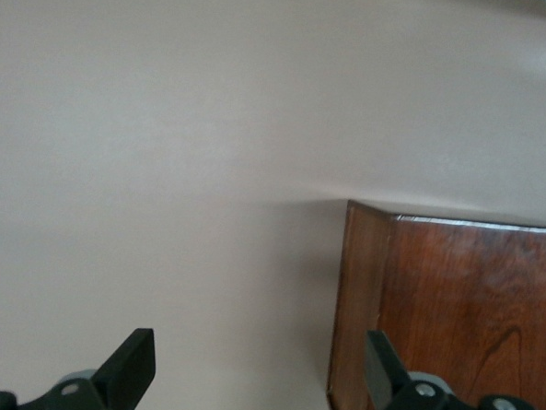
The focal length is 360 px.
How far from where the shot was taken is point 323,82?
22.49 inches

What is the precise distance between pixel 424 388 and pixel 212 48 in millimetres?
569

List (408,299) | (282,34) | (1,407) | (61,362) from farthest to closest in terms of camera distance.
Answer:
(61,362), (282,34), (408,299), (1,407)

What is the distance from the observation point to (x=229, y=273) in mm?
596

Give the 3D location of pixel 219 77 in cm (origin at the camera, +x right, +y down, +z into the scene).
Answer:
(-8.4, -20.1, 57.0)

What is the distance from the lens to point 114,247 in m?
0.591

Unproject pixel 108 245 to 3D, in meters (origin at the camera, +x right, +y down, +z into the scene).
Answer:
(-0.271, 0.067, 0.591)

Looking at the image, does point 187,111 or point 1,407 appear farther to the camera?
point 187,111

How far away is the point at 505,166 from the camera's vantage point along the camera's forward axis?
58.4cm

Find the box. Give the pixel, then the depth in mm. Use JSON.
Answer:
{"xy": [482, 312], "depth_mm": 383}

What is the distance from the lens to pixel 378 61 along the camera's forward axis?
1.868 ft

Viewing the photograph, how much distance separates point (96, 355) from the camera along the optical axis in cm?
60.5

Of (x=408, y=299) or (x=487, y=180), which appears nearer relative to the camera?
(x=408, y=299)

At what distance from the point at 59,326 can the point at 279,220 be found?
412 mm

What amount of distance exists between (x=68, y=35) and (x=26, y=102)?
0.410 feet

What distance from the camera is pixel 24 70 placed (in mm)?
568

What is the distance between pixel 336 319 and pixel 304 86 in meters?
0.385

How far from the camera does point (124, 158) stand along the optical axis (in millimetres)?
579
